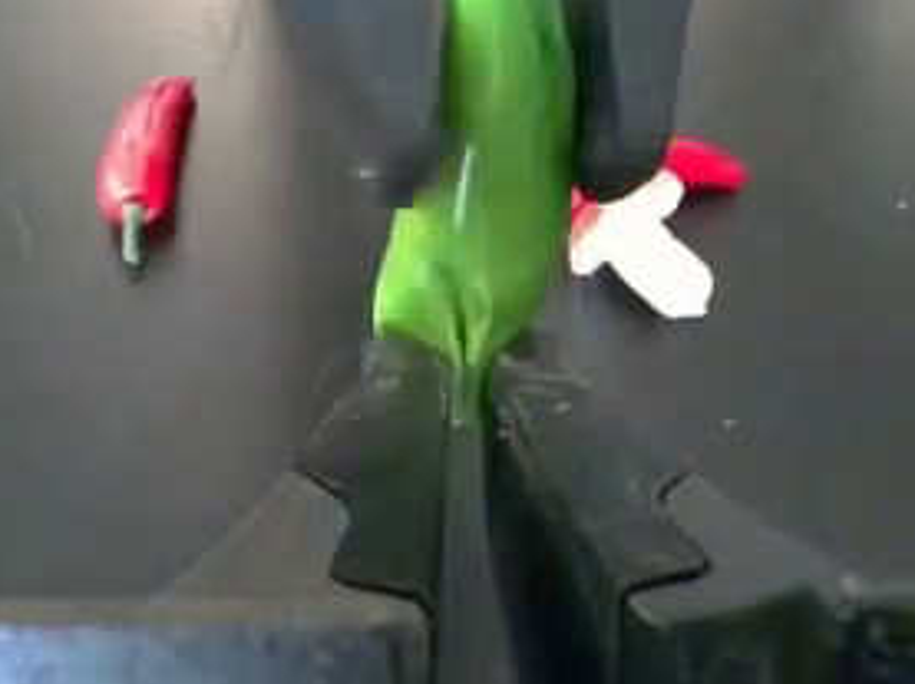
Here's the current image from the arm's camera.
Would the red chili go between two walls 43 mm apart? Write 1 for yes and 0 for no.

1

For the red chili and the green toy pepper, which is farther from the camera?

It's the red chili.

